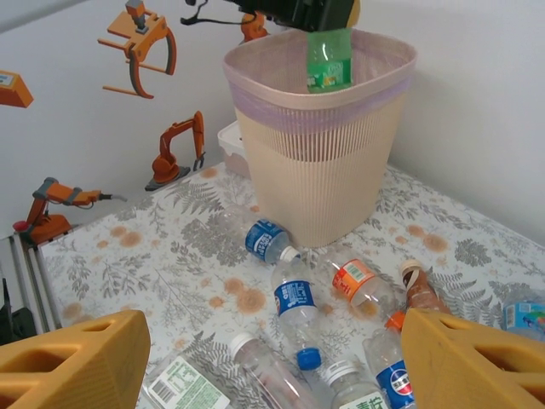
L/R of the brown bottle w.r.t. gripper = Right.
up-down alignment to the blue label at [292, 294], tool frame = Down by 25.3 centimetres.
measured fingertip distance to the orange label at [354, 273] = 41.9 centimetres.
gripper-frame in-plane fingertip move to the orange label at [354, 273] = Right by 11.8 centimetres; down by 23.5 centimetres.
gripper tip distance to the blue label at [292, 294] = 39.3 centimetres.
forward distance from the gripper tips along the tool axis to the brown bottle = 29.4 centimetres.
